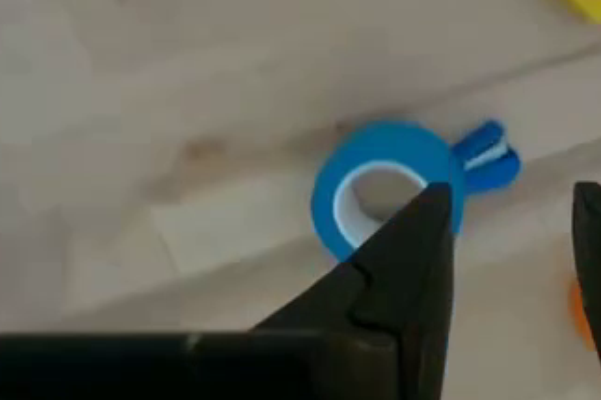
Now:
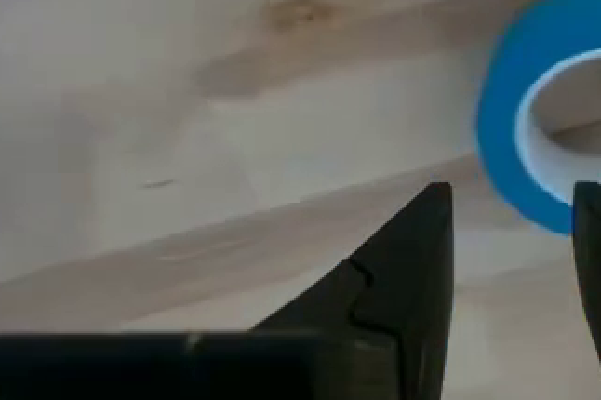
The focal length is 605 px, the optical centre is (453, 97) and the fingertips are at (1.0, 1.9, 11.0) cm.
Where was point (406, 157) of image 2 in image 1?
[272, 237]
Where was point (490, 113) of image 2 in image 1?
[313, 204]
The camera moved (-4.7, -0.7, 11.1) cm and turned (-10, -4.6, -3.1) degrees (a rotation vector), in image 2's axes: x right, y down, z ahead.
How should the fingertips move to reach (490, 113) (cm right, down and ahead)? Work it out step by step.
Same point in image 1: (313, 204)
Lens distortion: small
Corrected for the turn = (313, 204) rotated by (10, 4.6, 3.1) degrees = (362, 90)
Disparity in x = 362 - 490 = -128 px
Pixels from centre = 362 - 453 = -91 px
Depth = (focal length * move right - pixels from centre * move ahead) / disparity = (605 * (-4.7) - (-91) * 11.1) / (-128) = (-2843.5 - (-1010.1)) / (-128) = -1833.4 / (-128) = 14.3 cm
Right of the camera = (x - centre x) * depth / focal length = (490 - 453) * 14.3 / 605 = 0.9 cm
Down from the camera = (y - centre y) * depth / focal length = (113 - 97) * 14.3 / 605 = 0.4 cm
Offset = (right, down, depth) - fingertips = (0.9, 0.4, 14.3) - (1.0, 1.9, 11.0) = (-0.1, -1.5, 3.3) cm
Would the fingertips close on that exact spot? no
